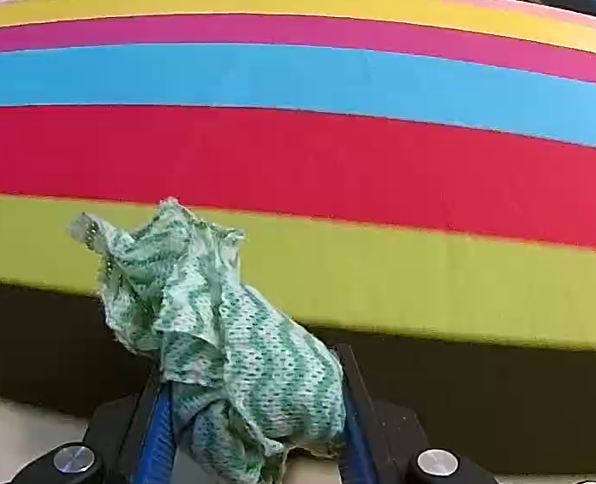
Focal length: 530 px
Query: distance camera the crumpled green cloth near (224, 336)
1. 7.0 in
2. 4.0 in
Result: 2. 4.0 in
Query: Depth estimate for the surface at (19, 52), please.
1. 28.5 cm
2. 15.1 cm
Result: 1. 28.5 cm
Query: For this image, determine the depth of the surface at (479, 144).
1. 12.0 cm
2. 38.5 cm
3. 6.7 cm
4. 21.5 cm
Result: 4. 21.5 cm
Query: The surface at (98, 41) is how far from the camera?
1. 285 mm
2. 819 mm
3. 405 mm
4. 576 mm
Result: 1. 285 mm
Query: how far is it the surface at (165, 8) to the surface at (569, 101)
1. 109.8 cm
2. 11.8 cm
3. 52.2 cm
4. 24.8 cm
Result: 4. 24.8 cm
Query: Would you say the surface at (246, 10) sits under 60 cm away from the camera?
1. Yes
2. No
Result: 1. Yes
